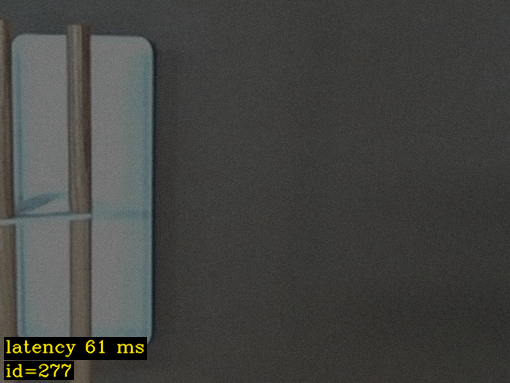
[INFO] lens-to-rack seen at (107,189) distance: 588 mm
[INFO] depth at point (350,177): 591 mm
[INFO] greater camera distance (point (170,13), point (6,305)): Point (170,13)
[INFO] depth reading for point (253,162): 593 mm
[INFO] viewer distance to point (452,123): 585 mm
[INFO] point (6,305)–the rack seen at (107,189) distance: 145 mm
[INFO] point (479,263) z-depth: 594 mm
